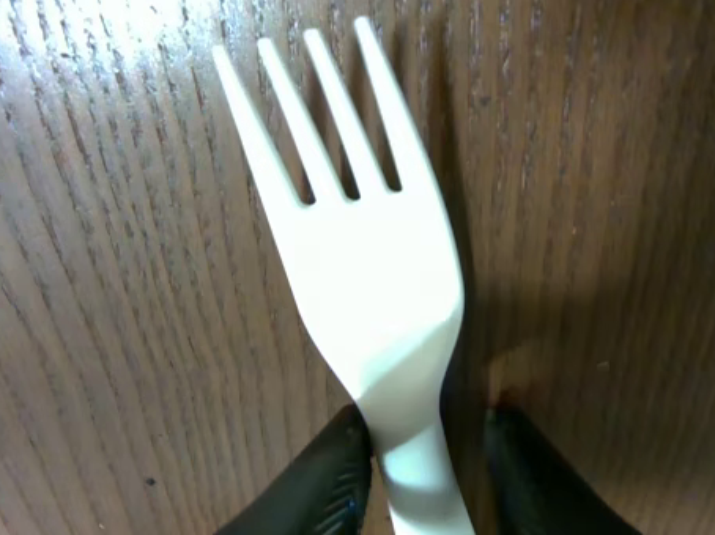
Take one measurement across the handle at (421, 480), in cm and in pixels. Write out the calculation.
Actual size ≈ 1.3 cm
Edge pixels: (387, 491), (452, 472)
Size in pixels = √((452 − 387)² + (491 − 472)²) = 68 px
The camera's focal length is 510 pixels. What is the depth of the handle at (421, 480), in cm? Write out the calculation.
Distance = focal length × actual size / size in pixels = 510 × 1.3 / 68 = 9.8 cm
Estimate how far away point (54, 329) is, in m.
0.089
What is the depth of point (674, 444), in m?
0.098
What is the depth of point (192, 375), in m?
0.093
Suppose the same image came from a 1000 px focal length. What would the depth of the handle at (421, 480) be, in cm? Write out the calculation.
Distance = focal length × actual size / size in pixels = 1000 × 1.3 / 68 = 19.1 cm
